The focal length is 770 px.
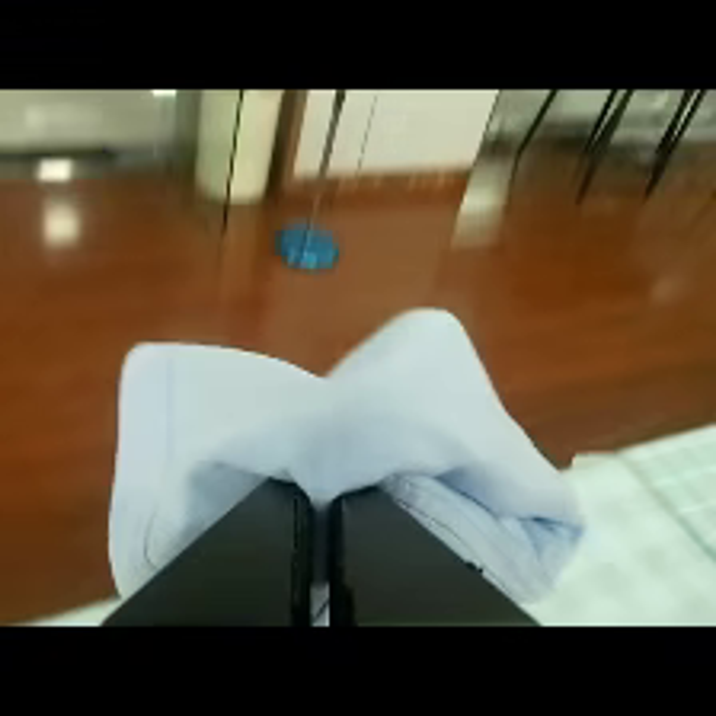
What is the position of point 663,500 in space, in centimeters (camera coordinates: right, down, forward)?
(44.1, 17.3, 102.5)

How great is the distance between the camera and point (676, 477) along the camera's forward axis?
41.80 inches

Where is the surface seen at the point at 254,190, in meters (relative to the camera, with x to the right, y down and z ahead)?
(-0.173, -0.396, 1.683)

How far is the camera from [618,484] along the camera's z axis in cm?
103.7

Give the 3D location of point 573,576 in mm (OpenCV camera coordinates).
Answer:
(284, 244, 907)

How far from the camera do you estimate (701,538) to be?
0.984m

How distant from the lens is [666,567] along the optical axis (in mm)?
944

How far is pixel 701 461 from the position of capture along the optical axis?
43.08 inches

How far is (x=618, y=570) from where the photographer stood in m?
0.925

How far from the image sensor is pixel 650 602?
89.9cm

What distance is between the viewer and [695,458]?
109.9cm

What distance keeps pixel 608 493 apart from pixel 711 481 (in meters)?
0.167

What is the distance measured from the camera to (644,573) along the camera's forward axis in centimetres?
92.9
